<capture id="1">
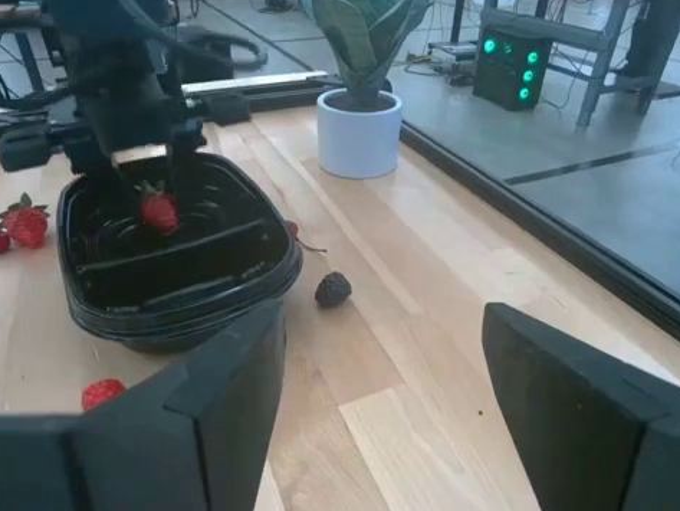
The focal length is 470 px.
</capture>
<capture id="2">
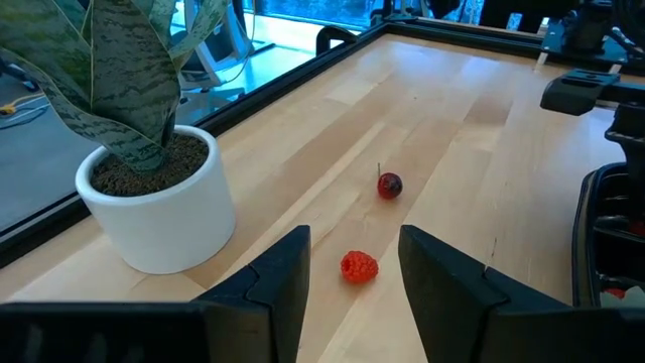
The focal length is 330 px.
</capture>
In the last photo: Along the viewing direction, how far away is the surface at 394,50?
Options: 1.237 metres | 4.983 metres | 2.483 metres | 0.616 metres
0.616 metres

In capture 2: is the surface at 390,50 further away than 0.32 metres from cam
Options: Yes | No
Yes

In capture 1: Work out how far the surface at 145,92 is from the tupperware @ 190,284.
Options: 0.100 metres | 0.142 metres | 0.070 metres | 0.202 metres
0.142 metres

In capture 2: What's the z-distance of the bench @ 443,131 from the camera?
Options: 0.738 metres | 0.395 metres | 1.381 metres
0.395 metres

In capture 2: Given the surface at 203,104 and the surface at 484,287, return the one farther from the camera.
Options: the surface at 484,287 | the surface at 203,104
the surface at 203,104

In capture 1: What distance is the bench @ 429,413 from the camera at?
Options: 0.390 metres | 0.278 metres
0.278 metres

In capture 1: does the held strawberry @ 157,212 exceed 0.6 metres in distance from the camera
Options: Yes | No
No

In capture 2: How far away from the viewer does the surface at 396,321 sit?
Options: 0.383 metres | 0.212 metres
0.212 metres

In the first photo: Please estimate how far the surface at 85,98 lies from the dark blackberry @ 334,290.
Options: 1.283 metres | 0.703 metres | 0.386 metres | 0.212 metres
0.212 metres

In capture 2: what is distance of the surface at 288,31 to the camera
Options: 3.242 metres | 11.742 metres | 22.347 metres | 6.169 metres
3.242 metres

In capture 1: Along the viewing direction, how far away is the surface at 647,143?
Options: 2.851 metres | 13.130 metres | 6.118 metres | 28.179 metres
2.851 metres

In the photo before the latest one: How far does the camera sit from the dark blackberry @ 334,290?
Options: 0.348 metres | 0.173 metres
0.348 metres

